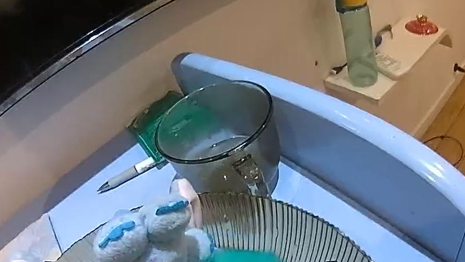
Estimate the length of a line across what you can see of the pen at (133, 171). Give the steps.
True span ≈ 8.1 cm
Endpoints: (98, 188), (155, 161)
Span in pixels = √((155 − 98)² + (188 − 161)²) = 63 px
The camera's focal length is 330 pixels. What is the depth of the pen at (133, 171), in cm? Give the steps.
Distance from the camera = focal length × true span ÷ span in pixels = 330 × 8.1 ÷ 63 = 42.4 cm
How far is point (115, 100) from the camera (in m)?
0.47
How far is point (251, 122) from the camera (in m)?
0.31
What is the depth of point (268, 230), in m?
0.22
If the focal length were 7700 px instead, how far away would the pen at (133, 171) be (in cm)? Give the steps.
Distance from the camera = focal length × true span ÷ span in pixels = 7700 × 8.1 ÷ 63 = 990.0 cm
